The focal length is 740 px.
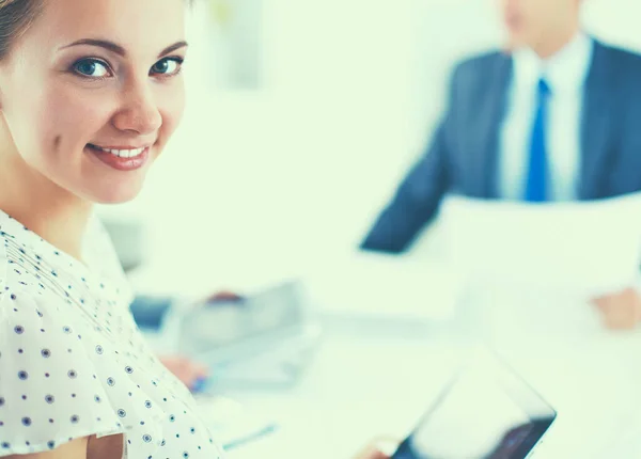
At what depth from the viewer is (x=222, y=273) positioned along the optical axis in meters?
1.47

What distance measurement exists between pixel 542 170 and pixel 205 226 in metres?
0.90

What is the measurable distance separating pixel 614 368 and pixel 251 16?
1070mm

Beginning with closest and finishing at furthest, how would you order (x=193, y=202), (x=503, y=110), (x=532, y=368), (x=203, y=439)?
(x=203, y=439)
(x=532, y=368)
(x=503, y=110)
(x=193, y=202)

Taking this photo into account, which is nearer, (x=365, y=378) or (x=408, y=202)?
(x=365, y=378)

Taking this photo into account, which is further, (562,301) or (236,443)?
(562,301)

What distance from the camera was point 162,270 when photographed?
4.85ft

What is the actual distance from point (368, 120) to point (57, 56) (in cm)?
87

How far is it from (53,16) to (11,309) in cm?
24

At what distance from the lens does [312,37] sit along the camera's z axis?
4.84ft

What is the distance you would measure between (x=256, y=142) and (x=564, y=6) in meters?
0.79

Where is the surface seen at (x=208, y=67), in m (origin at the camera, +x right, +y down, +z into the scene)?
(-0.27, -0.39, 1.77)

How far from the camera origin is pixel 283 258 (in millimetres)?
1546

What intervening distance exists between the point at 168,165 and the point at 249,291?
758 millimetres

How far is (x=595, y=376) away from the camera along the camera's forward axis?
3.33 ft

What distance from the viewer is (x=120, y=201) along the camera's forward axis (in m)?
0.69

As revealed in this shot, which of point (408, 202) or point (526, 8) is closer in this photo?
point (526, 8)

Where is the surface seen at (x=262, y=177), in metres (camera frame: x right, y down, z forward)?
(-0.14, -0.12, 1.73)

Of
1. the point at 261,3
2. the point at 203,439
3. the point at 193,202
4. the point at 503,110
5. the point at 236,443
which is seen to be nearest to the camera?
the point at 203,439

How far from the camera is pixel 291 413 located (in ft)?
3.14

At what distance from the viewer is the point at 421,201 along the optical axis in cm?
139

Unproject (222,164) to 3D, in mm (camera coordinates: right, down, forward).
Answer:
(-241, -159, 1826)

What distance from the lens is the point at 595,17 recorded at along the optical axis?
1139 mm
